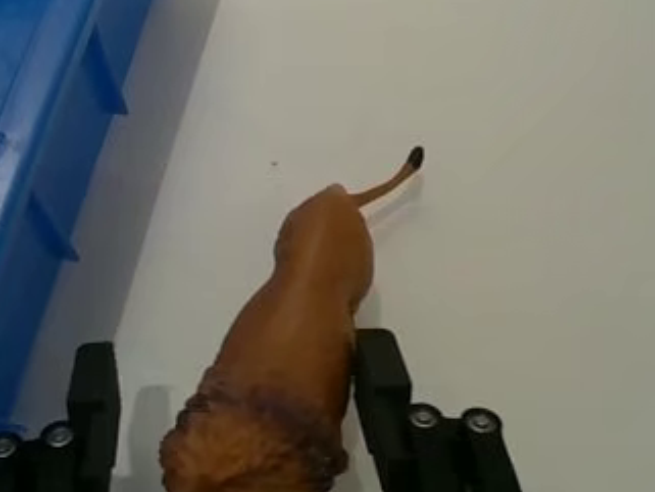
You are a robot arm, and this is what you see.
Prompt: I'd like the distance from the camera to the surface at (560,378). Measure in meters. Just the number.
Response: 0.222

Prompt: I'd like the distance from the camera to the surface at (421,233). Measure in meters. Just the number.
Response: 0.232

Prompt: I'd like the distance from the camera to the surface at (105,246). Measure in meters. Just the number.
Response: 0.221

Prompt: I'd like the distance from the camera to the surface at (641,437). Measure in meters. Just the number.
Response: 0.219

